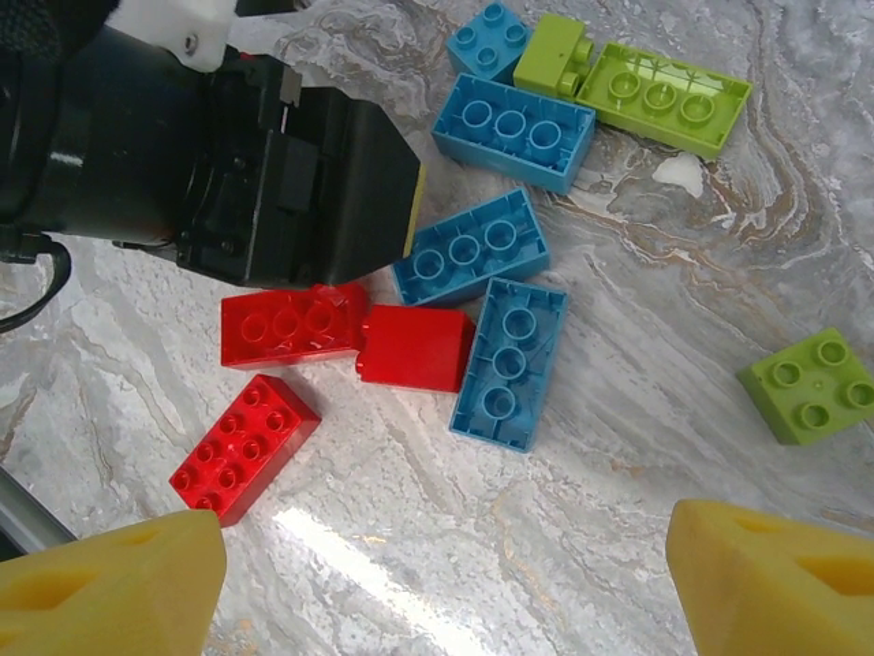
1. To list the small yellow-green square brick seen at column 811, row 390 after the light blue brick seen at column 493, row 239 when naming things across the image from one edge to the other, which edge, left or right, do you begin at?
left
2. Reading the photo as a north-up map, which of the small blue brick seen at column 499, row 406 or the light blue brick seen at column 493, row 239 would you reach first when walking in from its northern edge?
the light blue brick
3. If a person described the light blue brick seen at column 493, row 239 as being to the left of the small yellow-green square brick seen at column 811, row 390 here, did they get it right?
yes
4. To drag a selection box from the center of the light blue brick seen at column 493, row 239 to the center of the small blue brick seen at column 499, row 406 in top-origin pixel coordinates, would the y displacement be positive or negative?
positive
